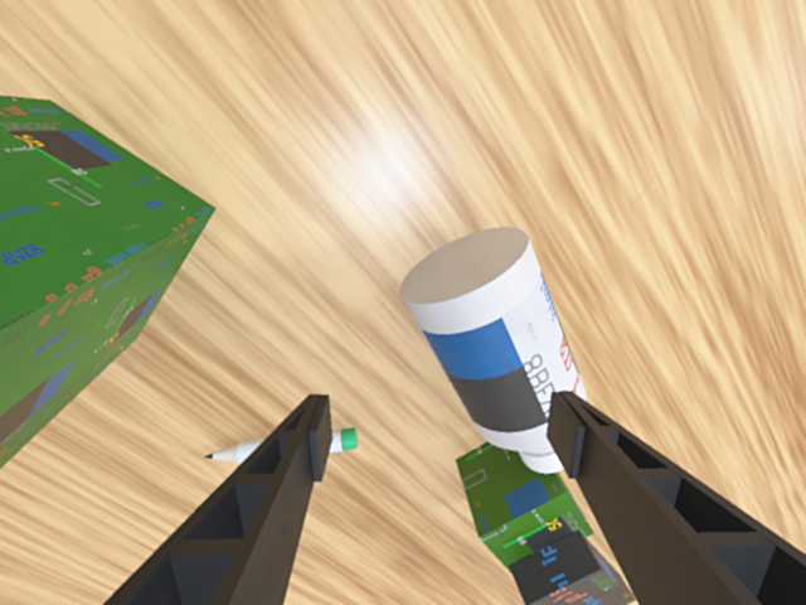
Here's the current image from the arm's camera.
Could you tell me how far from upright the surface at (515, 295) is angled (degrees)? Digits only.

68

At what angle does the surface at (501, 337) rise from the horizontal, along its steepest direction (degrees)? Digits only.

1

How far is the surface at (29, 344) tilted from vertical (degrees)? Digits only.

0

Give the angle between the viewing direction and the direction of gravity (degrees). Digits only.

25

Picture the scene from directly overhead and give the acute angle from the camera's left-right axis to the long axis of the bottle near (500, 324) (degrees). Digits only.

63

